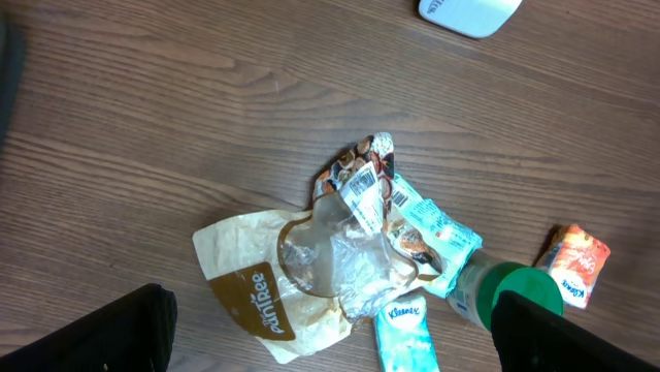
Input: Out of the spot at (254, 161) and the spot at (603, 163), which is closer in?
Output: The spot at (254, 161) is the nearer one.
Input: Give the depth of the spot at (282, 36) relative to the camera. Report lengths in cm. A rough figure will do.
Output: Depth: 34 cm.
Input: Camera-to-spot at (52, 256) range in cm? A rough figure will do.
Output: Roughly 30 cm.
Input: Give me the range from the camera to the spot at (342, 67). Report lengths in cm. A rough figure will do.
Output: The camera is 35 cm from the spot at (342, 67).
